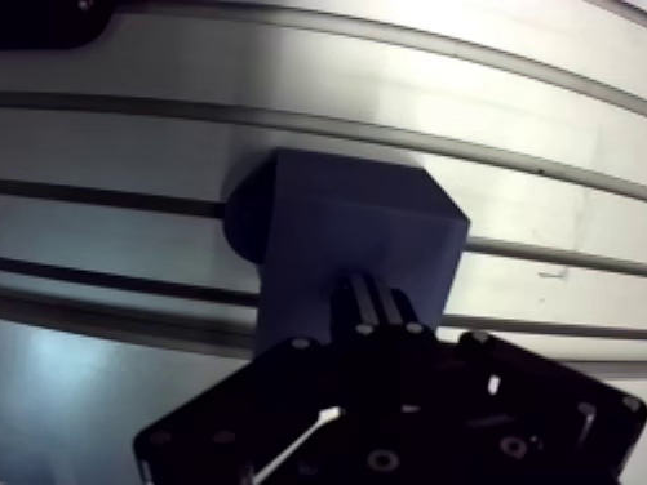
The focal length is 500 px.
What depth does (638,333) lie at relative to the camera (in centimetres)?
30.8

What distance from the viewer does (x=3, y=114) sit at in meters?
0.213

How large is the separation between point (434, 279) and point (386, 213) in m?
0.033

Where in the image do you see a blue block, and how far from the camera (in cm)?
(360, 237), 17.7 cm

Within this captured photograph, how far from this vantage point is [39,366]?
0.266 m

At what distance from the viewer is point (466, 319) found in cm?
28.3

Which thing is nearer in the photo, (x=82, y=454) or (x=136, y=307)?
(x=136, y=307)

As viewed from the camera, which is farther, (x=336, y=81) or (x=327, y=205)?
(x=336, y=81)

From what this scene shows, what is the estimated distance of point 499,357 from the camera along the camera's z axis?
0.409 feet

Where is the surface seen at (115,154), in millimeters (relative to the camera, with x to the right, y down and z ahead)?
(-102, -44, 228)

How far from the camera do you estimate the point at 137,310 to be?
0.267m

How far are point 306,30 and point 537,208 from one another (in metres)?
0.154

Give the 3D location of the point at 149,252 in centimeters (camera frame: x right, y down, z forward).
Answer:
(-9.2, 0.5, 25.1)

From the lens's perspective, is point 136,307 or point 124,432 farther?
point 124,432

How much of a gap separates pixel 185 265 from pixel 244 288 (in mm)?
34

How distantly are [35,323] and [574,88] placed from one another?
33.3 centimetres

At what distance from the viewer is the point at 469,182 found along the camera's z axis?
0.814 ft

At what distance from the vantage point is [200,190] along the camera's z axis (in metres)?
0.239
